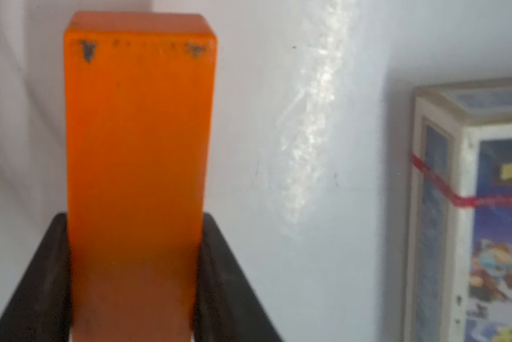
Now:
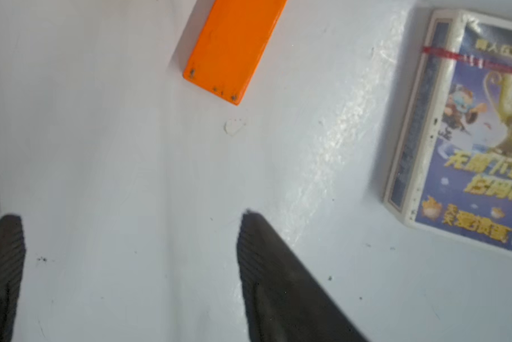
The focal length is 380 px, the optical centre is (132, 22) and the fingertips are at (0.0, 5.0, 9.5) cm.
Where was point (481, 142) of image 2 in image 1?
out of view
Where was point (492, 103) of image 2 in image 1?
out of view
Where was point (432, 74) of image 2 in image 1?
[437, 216]
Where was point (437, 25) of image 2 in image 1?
[427, 129]
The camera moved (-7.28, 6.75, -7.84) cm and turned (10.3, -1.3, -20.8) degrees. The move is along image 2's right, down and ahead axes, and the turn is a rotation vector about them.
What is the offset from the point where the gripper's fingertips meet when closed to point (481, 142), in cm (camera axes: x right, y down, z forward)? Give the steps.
Same point in image 1: out of view, so can't triangulate
Depth ≈ 15.4 cm
Right of the camera ≈ 14.2 cm
Down from the camera ≈ 4.6 cm
From the fingertips = (right, down, depth) - fingertips = (14.2, 4.6, 15.4) - (0.0, 5.0, 9.5) = (14.2, -0.4, 5.9) cm
Between the fingers? no
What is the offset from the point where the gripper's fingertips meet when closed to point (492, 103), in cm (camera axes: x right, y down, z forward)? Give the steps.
Same point in image 1: out of view, so can't triangulate
Depth ≈ 15.4 cm
Right of the camera ≈ 14.6 cm
Down from the camera ≈ 3.1 cm
From the fingertips = (right, down, depth) - fingertips = (14.6, 3.1, 15.4) - (0.0, 5.0, 9.5) = (14.6, -1.9, 5.9) cm
Between the fingers? no
